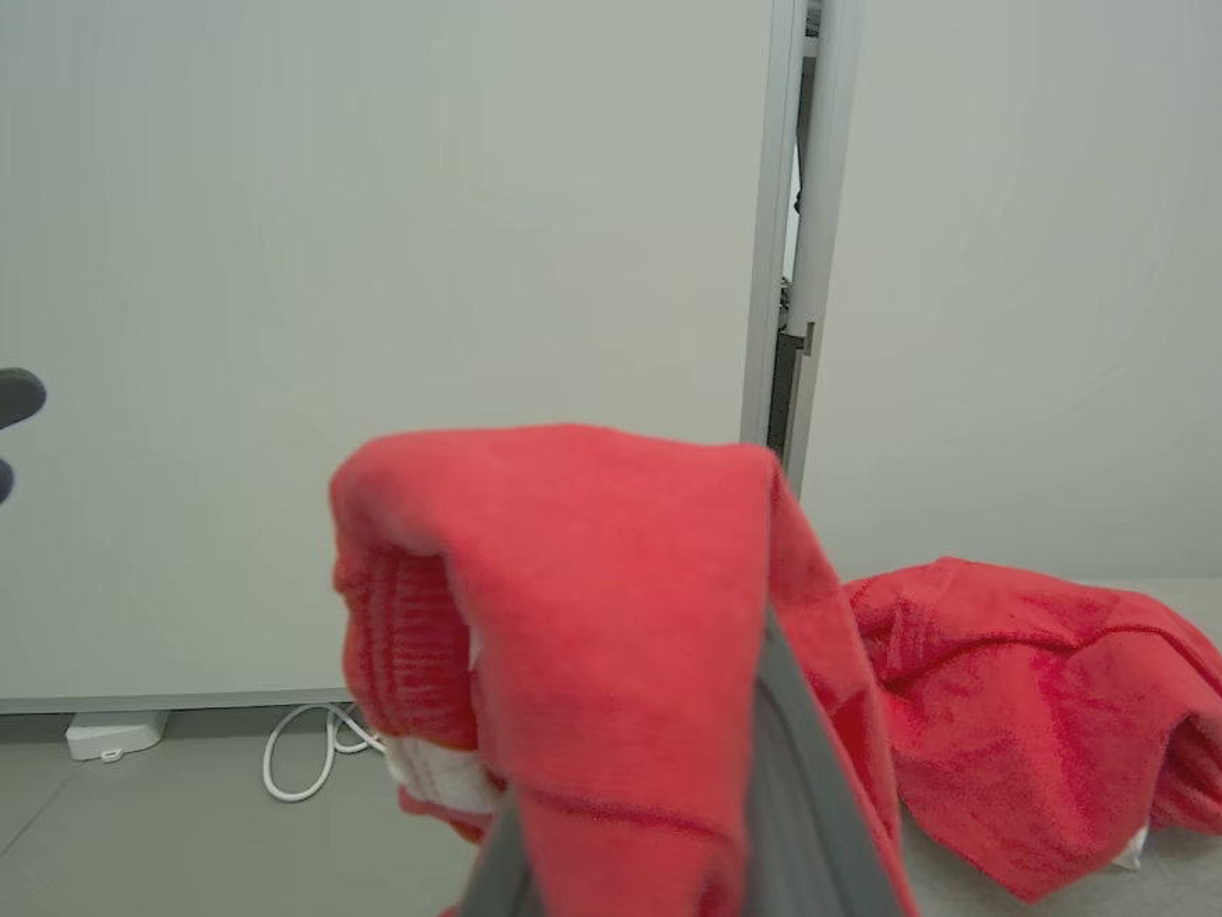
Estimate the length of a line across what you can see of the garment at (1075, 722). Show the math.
True size ≈ 11.7 cm
Edges: (1037, 573), (1111, 860)
Size in the image = √((1111 − 1037)² + (860 − 573)²) = 296 px
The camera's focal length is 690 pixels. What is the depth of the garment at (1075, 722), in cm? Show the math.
Distance = focal length × true size ÷ size in the image = 690 × 11.7 ÷ 296 = 27.3 cm
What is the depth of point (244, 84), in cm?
54.3
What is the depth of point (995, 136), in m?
0.633
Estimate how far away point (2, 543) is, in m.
0.663
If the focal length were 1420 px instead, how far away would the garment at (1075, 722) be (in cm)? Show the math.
Distance = focal length × true size ÷ size in the image = 1420 × 11.7 ÷ 296 = 56.1 cm
